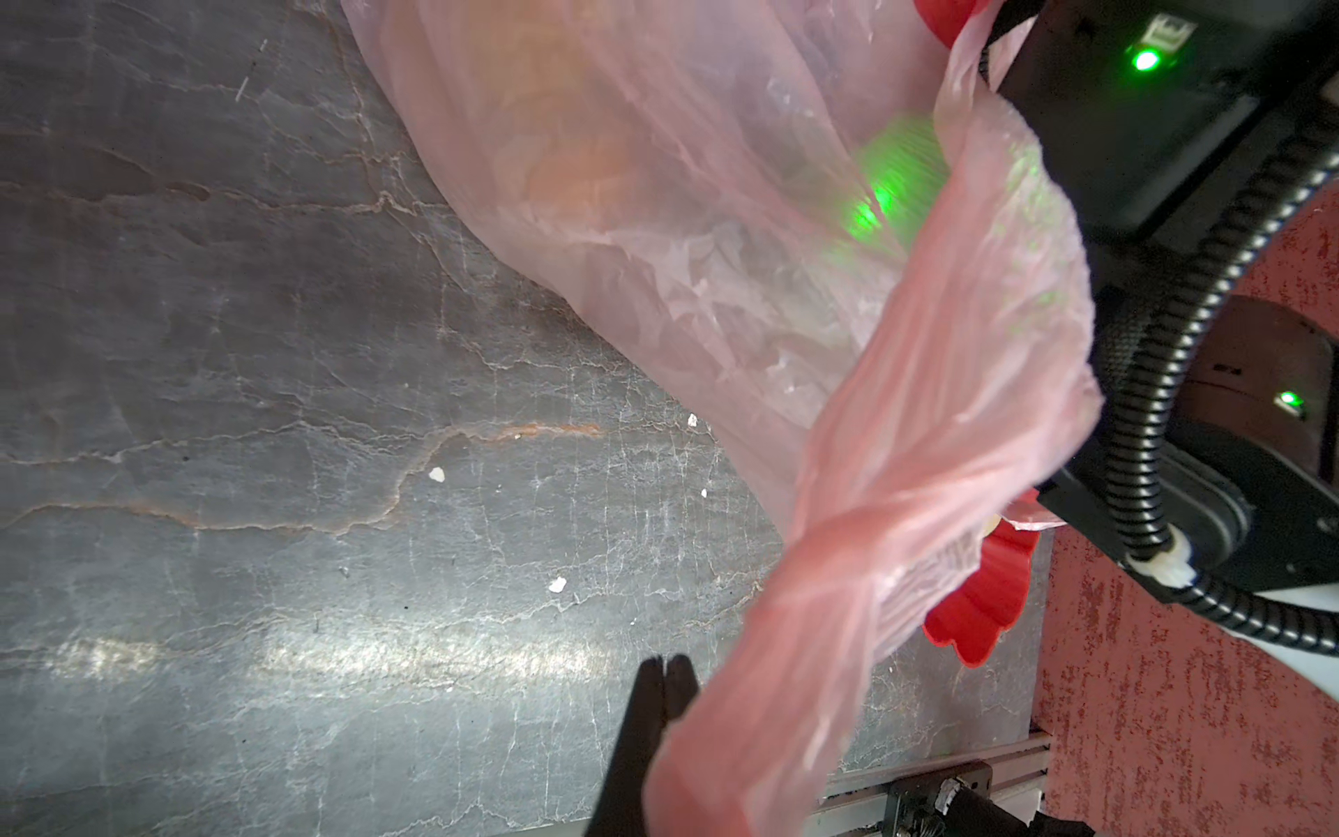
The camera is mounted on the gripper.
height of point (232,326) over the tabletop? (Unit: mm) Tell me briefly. Its height is 0 mm.
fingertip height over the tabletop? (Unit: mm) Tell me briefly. The tips are 152 mm up.
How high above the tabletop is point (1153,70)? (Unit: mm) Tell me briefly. It's 203 mm up.
